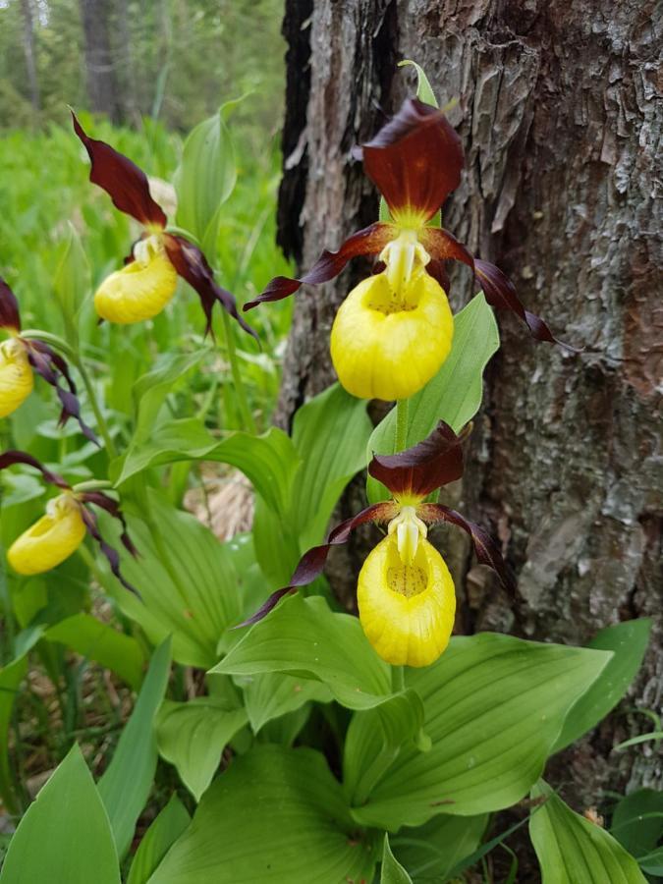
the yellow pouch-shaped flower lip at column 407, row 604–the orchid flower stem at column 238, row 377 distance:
5.1 inches
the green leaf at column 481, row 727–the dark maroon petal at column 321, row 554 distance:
3.2 inches
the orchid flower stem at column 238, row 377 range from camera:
13.0 inches
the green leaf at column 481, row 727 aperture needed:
1.9 inches
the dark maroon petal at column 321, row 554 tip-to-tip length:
2.2 inches
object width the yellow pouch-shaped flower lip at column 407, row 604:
1.0 inches
